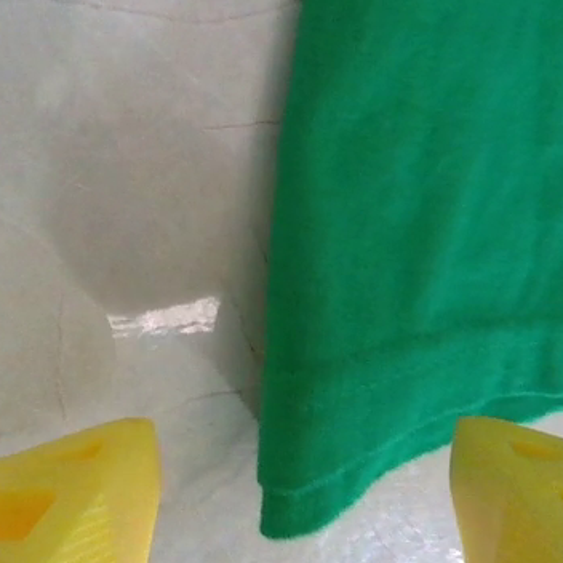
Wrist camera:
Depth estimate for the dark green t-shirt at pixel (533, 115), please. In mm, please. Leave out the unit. 123
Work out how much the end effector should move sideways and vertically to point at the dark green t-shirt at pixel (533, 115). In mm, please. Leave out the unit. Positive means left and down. [-45, -36]
